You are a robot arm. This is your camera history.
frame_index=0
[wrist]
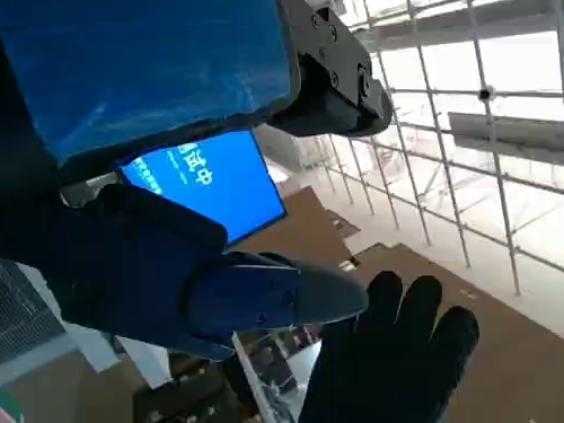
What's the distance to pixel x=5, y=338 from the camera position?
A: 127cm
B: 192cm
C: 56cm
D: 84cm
A

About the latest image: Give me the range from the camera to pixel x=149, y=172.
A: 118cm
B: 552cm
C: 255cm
A

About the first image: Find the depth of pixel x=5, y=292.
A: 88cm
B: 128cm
B

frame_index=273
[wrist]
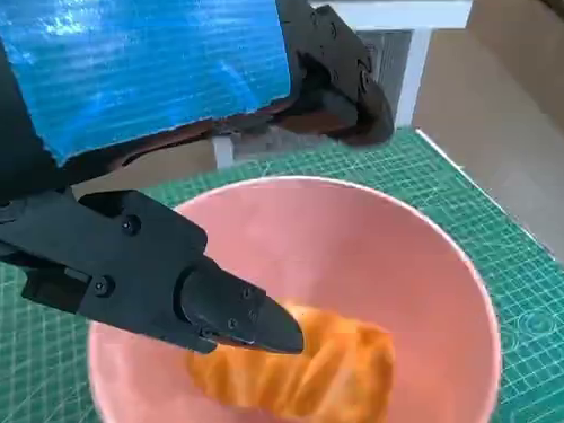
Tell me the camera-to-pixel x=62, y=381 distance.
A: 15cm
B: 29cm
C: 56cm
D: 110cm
B

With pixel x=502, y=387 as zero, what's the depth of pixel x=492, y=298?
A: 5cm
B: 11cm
A

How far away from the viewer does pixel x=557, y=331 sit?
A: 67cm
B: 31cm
B

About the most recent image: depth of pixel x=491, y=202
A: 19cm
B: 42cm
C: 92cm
B

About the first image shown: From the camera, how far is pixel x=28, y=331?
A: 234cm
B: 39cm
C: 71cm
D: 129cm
D

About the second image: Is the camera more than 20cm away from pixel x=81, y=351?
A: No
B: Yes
B

